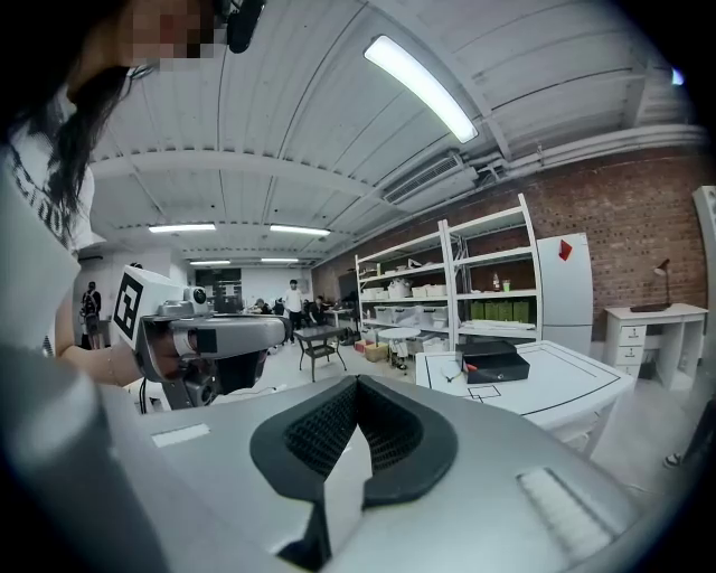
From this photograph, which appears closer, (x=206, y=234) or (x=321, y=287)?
(x=206, y=234)

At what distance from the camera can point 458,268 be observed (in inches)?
81.89

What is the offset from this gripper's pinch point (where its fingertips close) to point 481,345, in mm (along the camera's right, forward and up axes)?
(589, 563, -201)

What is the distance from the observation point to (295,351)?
350.6cm

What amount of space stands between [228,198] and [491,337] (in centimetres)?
464.5

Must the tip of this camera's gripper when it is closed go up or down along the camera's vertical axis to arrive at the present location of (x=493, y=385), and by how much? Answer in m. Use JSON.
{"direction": "down", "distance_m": 0.280}

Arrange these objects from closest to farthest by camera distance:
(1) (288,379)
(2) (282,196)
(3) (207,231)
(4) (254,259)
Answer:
(1) (288,379), (2) (282,196), (3) (207,231), (4) (254,259)

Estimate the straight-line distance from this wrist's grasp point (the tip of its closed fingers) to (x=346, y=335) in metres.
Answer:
4.027

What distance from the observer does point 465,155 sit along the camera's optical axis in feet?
5.631

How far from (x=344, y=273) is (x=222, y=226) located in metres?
3.601

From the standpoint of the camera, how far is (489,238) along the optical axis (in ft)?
6.645

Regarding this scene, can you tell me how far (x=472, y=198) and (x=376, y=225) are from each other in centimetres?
250.1

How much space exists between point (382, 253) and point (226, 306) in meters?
5.265

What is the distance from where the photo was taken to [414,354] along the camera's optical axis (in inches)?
95.43

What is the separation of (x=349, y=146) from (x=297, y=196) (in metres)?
1.364

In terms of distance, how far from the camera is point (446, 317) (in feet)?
6.795

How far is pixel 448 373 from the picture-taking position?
0.617 meters

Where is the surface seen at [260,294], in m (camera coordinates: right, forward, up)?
(-3.160, 5.061, -0.127)

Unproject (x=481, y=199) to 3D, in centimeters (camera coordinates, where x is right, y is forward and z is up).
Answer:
(188.2, 204.3, 138.4)

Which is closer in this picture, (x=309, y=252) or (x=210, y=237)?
(x=210, y=237)

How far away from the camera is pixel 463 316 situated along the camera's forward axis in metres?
2.362

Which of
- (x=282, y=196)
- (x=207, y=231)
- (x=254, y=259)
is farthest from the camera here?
(x=254, y=259)

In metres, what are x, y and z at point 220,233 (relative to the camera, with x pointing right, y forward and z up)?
(-3.337, 3.366, 1.413)

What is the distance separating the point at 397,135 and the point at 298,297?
3.826 metres

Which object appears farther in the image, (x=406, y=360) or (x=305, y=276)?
(x=305, y=276)

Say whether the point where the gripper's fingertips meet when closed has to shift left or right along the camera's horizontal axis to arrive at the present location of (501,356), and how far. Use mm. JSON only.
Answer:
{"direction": "right", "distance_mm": 610}

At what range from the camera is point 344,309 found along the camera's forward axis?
4.964 m
